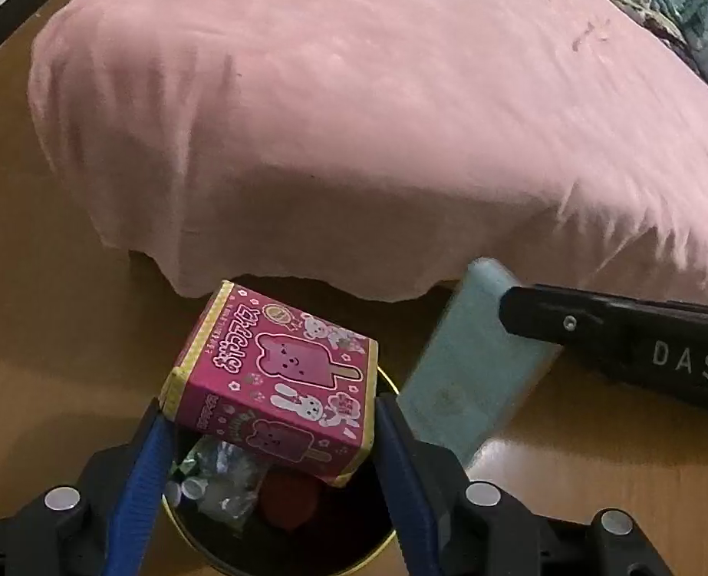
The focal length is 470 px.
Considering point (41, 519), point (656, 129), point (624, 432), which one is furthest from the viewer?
point (624, 432)

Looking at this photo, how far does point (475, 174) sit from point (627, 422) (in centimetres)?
80.1

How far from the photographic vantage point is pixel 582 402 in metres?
0.855

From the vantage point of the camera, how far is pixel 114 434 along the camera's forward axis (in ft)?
1.782

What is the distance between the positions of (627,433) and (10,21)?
1737mm

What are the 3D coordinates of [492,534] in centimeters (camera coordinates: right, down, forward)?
(2.4, 3.9, 6.7)

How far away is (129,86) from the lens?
33.7cm

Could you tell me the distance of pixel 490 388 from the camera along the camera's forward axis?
0.591ft

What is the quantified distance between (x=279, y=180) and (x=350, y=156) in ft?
0.194

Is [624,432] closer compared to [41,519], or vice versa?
[41,519]

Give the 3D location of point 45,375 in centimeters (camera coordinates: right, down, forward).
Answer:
(-41.7, 12.2, 54.0)

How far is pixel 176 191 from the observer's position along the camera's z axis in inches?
14.76

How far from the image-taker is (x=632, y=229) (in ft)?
1.459

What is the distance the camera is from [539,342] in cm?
16.4

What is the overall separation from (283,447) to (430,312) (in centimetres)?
70.8

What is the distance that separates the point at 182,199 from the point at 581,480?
83.1 cm

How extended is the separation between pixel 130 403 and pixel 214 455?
150 millimetres

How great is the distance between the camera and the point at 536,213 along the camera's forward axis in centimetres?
41.5

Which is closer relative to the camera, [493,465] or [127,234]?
[127,234]

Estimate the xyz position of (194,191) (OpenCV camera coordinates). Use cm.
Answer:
(-13.1, -8.1, 37.3)

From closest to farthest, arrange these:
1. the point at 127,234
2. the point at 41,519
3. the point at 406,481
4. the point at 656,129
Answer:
1. the point at 41,519
2. the point at 406,481
3. the point at 127,234
4. the point at 656,129

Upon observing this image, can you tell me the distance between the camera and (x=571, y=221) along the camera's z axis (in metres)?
0.425
